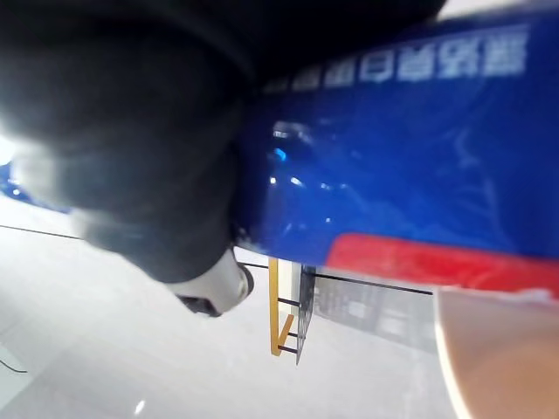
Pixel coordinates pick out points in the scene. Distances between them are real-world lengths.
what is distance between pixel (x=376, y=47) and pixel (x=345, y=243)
4.5 centimeters
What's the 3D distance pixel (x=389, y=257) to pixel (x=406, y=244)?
0.5 centimeters
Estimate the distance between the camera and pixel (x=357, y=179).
6.3 centimeters
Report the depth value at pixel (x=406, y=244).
6.4 centimeters
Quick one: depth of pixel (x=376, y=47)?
5.3 centimeters
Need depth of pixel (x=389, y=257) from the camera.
6.7 centimeters
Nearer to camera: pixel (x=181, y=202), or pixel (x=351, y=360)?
pixel (x=181, y=202)
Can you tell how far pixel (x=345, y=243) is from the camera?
7.1 centimeters
